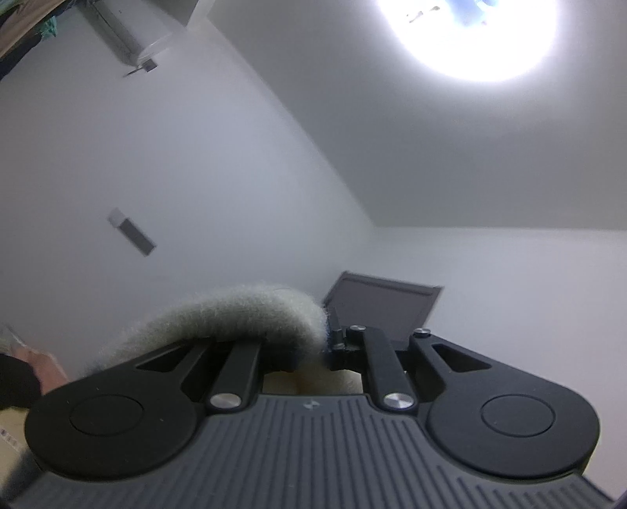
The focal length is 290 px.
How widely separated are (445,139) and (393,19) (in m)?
0.788

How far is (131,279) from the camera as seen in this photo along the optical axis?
1.604 meters

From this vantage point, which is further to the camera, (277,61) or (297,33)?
(277,61)

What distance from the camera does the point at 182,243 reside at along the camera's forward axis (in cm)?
180.1

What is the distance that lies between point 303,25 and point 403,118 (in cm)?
87.8

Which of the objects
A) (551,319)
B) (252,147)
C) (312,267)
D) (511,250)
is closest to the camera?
(551,319)

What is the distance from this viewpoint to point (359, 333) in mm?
106

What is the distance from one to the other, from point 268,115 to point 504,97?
5.496 ft

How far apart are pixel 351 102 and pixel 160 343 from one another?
1.990 metres

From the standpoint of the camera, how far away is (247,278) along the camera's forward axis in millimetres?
2080

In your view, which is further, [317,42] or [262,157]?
[262,157]

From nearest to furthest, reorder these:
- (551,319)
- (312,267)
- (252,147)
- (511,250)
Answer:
(551,319) → (511,250) → (252,147) → (312,267)

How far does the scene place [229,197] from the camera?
196.9cm

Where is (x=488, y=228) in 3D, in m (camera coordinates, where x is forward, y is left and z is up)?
(1.904, -1.306, 0.137)

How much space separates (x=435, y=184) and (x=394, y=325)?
104.0cm

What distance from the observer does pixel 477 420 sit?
0.154 feet

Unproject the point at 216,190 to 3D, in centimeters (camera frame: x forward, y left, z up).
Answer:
(190.6, 68.2, 39.1)

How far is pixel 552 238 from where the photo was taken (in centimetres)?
147.7

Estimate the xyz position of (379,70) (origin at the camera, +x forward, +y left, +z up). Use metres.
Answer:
(1.450, -0.381, 1.034)

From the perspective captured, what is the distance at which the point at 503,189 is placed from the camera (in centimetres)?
156.1

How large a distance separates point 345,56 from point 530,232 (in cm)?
170.7

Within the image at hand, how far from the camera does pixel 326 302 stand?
8.195 feet
